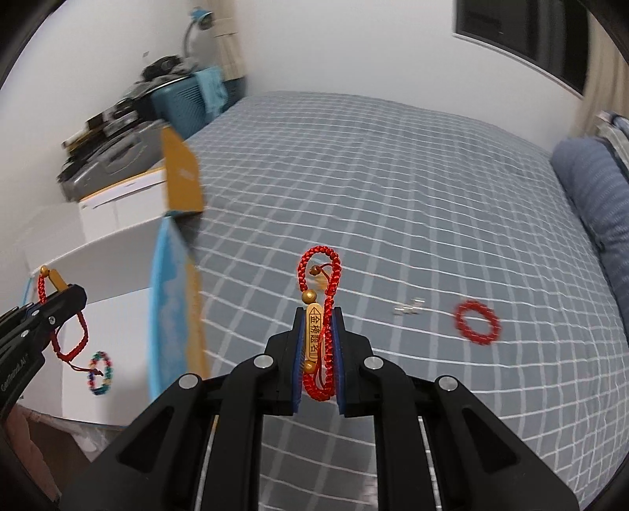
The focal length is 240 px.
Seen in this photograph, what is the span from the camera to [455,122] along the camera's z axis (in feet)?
2.46

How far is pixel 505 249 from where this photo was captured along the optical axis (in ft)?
1.27

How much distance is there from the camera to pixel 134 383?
0.712 feet

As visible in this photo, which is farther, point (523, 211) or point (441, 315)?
point (523, 211)

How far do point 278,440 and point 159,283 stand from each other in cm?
19.7

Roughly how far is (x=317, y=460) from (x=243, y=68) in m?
1.38

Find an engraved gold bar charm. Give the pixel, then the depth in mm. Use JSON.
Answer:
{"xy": [313, 332], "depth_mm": 110}

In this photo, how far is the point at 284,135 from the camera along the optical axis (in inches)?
28.49

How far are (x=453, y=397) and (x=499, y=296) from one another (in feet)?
1.17

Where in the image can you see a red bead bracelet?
(476, 322)

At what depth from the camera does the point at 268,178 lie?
0.54m

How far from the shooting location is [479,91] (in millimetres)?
682

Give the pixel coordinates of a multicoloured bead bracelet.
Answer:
[100,373]

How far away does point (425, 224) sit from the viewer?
0.43m

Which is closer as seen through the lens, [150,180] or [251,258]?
[251,258]

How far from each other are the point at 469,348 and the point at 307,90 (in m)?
1.16

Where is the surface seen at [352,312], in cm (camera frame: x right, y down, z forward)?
(4.0, 7.1, 30.1)

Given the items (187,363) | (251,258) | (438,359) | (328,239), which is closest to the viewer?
(187,363)

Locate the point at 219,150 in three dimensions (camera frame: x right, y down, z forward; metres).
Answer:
(-0.323, -0.336, 0.670)

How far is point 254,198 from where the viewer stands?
48.5cm
